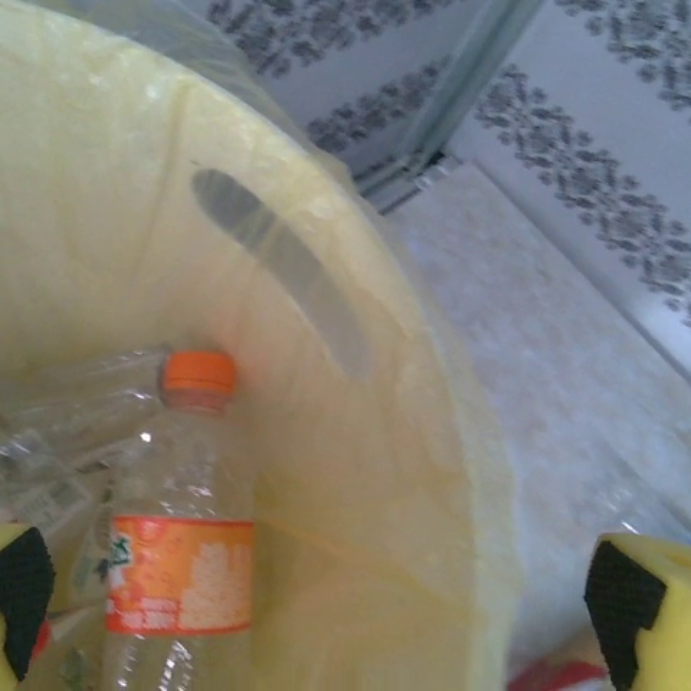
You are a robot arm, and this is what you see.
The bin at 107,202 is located 0.168 meters from the end effector's fingertips.
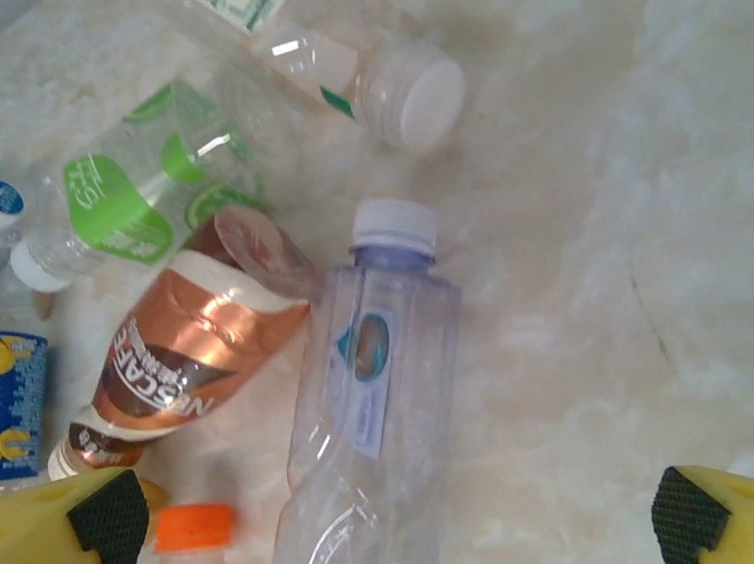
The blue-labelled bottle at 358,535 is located 0.092 meters from the end effector's fingertips.
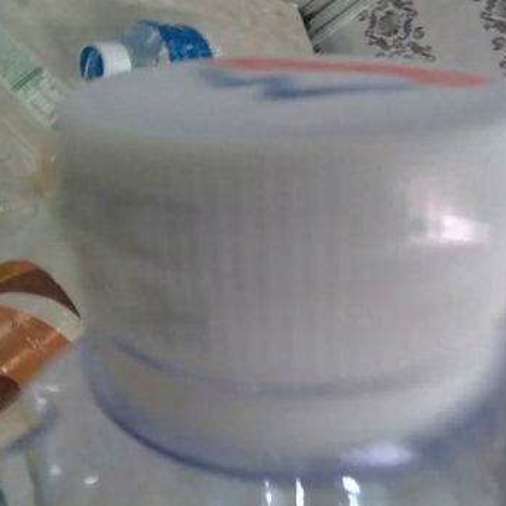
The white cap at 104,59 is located 0.351 meters from the end effector's fingertips.
